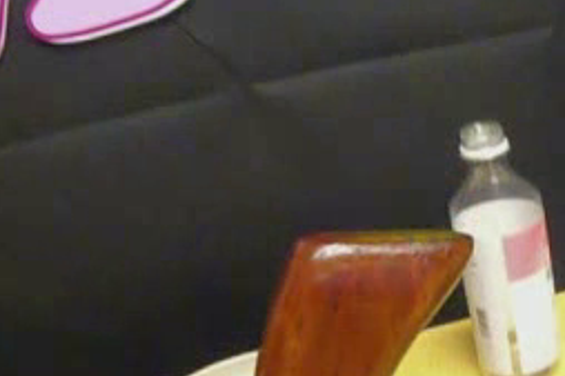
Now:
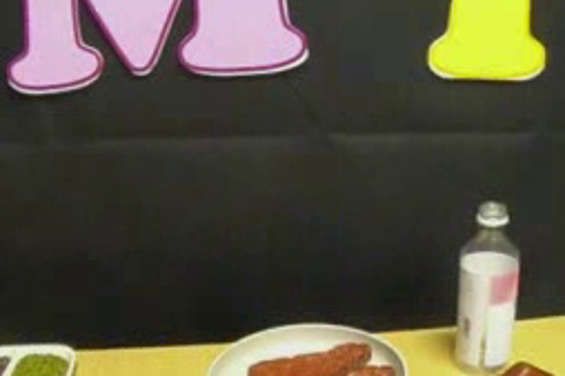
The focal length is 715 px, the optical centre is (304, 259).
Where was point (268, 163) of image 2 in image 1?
[180, 140]
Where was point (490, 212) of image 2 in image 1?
[478, 139]
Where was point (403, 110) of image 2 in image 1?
[348, 33]
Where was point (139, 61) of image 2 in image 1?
out of view
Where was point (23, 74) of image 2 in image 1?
out of view
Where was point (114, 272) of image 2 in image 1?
[31, 316]
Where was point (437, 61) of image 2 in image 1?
out of view
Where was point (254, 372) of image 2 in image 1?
out of view
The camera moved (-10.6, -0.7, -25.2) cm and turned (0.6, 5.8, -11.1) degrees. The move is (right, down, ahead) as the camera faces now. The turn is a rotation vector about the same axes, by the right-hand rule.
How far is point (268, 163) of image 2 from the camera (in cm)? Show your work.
Same point in image 1: (180, 140)
Lens distortion: too large to triangulate
Depth by eye ~ 88.0 cm
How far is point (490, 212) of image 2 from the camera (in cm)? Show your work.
Same point in image 1: (478, 139)
Lens distortion: too large to triangulate
Depth by eye ~ 69.4 cm
